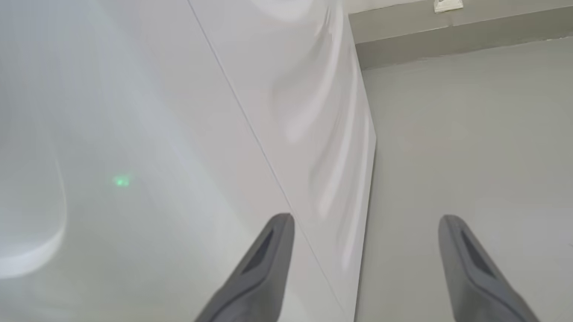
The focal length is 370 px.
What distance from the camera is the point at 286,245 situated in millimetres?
96

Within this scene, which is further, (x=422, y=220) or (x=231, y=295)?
(x=422, y=220)

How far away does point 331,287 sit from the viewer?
0.357 metres

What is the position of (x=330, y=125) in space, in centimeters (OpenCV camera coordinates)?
(5.0, -4.0, 42.2)

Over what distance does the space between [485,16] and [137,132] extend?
906mm

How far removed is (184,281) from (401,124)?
553 millimetres

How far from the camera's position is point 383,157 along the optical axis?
2.186 ft

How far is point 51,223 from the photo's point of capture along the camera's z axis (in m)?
0.319

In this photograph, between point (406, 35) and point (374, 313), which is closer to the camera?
point (374, 313)

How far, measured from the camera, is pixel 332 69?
0.456 meters

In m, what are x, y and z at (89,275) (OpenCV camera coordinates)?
(-0.163, 0.096, 0.330)

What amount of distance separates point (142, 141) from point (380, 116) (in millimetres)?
637

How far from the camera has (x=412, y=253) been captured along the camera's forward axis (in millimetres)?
482

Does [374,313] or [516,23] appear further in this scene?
[516,23]

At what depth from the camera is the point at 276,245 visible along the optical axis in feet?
0.297

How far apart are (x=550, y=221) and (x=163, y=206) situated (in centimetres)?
47.4

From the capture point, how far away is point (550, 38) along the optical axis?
792 millimetres

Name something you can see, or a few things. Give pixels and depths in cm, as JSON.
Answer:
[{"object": "washing machine", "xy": [176, 83], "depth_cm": 19.1}]
